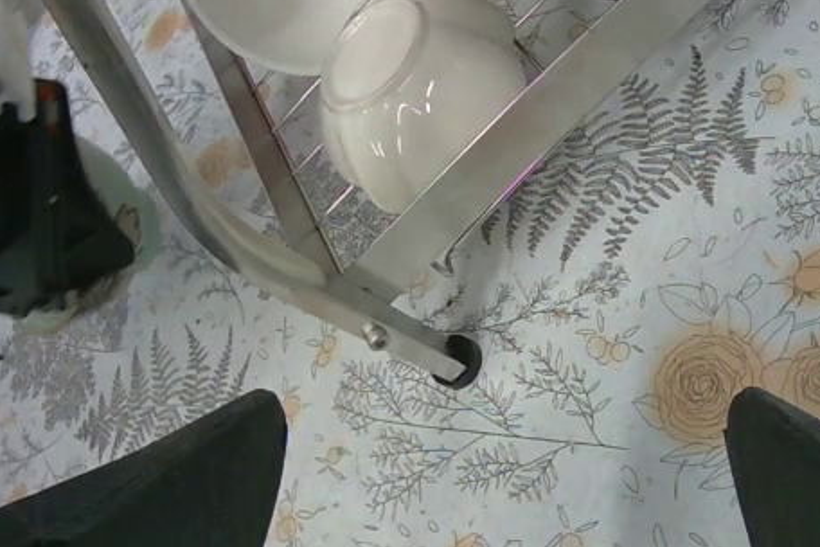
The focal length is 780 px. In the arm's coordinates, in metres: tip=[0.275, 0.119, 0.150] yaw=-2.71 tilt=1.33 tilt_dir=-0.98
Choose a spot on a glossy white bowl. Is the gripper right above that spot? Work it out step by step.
Glossy white bowl: at (425, 72)
Going straight down, the gripper lands at: (739, 509)
Error right in the picture ~ -0.072 m
Error up in the picture ~ 0.153 m
Picture right, in the arm's axes = (cos(yaw), sin(yaw)) = (cos(-2.71), sin(-2.71)) = (-0.908, -0.418)
Picture up, in the arm's axes = (-sin(yaw), cos(yaw)) = (0.418, -0.908)
Move = error right * picture right + error up * picture up = -0.072 * (-0.908, -0.418) + 0.153 * (0.418, -0.908) = (0.129, -0.109) m
Target = tip + move = (0.275, 0.119) + (0.129, -0.109) = (0.404, 0.010) m
Distance to move = sqrt(0.129**2 + (-0.109)**2) = 0.169 m
Lined up (within 0.02 m)? 0.169 >= 0.02, so no
